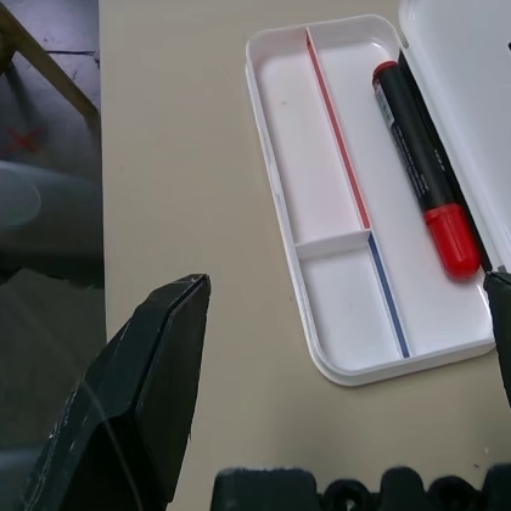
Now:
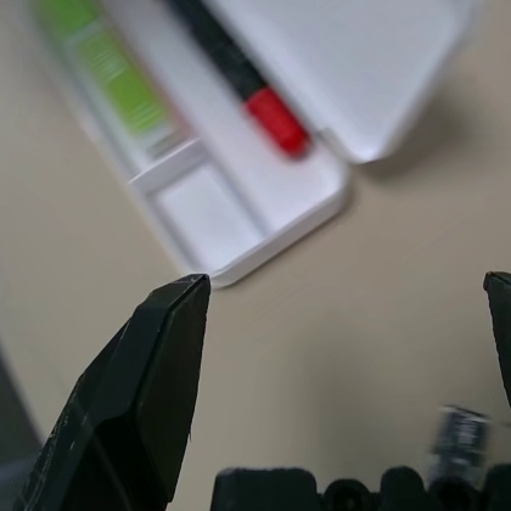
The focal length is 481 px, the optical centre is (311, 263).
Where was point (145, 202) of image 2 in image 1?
[298, 268]
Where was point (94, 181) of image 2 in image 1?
[254, 230]
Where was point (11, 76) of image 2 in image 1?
[215, 107]
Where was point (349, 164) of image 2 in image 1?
out of view
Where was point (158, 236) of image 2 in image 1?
[296, 308]
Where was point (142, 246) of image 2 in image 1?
[278, 312]
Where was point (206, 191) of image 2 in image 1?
[359, 282]
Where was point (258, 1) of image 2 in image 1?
[474, 122]
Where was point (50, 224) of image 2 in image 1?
[199, 255]
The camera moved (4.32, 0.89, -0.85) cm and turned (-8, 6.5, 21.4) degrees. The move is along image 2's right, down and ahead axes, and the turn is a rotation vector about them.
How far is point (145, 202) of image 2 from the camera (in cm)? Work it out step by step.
In image 1: (298, 268)
Lens distortion: small
With the camera's turn undone = (298, 268) rotated by (8, -6.5, -21.4) degrees = (234, 216)
Parallax in x = 234 − 145 = 89 px
Pixels from centre = 234 − 311 = -77 px
Depth = (focal length × move right − pixels from centre × move ahead) / parallax = (481 × 4.32 − (-77) × (-0.85)) / 89 = (2077.92 − 65.45) / 89 = 2012.47 / 89 = 22.6 cm
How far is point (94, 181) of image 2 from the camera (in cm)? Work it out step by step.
In image 1: (254, 230)
Lens distortion: small
With the camera's turn undone = (254, 230) rotated by (8, -6.5, -21.4) degrees = (176, 196)
Parallax in x = 176 − 94 = 82 px
Pixels from centre = 176 − 311 = -135 px
Depth = (focal length × move right − pixels from centre × move ahead) / parallax = (481 × 4.32 − (-135) × (-0.85)) / 82 = (2077.92 − 114.75) / 82 = 1963.17 / 82 = 23.9 cm
